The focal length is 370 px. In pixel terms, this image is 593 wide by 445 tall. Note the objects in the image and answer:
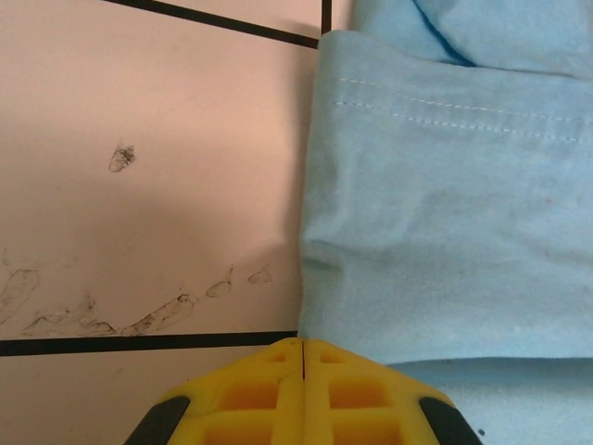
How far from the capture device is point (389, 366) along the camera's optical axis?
0.12 metres

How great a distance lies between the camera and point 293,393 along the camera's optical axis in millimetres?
66

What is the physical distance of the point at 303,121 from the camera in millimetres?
123

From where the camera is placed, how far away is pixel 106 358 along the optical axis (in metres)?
0.10

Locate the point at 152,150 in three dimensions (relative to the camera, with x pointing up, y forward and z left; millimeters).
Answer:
(22, 107, 42)

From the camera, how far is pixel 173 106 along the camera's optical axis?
0.360 ft

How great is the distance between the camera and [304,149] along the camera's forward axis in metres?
0.12

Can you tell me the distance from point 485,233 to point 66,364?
0.15m

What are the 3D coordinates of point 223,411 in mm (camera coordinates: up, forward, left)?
(-31, 61, 12)

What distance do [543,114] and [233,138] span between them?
5.32 inches

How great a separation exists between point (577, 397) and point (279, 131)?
14.8cm

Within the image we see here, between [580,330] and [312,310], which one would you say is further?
[580,330]

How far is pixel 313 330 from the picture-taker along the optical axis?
10.7 cm

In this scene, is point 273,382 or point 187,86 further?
point 187,86

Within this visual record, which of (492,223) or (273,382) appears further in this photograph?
(492,223)

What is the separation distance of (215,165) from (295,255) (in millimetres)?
38

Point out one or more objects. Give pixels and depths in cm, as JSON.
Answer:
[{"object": "light blue t-shirt", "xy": [445, 232], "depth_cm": 13.4}]

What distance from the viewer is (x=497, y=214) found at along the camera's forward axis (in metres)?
0.14
